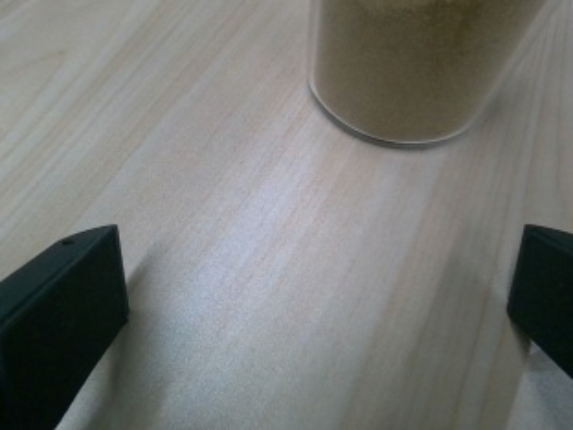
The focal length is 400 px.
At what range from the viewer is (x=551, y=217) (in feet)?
0.438

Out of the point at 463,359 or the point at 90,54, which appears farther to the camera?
the point at 90,54

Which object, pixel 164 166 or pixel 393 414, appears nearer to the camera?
pixel 393 414

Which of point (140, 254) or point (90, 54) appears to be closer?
point (140, 254)

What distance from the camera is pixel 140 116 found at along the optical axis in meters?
0.153

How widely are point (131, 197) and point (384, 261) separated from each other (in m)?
0.087

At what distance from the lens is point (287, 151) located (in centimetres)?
14.6

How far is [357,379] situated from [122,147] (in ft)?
0.368

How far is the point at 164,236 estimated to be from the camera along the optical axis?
128 millimetres

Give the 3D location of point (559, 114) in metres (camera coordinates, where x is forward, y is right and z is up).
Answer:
(0.156, 0.106, 0.039)

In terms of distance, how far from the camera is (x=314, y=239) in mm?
129

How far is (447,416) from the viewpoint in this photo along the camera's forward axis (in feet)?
0.344

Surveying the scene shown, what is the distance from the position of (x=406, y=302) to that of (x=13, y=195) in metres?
0.135

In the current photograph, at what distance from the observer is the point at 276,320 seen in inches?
4.57

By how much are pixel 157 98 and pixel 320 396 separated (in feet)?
0.405

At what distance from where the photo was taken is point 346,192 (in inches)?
5.42

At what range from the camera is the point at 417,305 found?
11.9cm

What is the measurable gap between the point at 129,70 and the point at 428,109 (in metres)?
0.120

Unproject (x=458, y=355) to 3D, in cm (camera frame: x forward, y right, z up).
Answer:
(11.2, 4.8, -3.9)

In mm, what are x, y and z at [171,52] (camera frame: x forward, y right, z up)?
(170, -49, 70)

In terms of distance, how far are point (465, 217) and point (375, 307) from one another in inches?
1.77
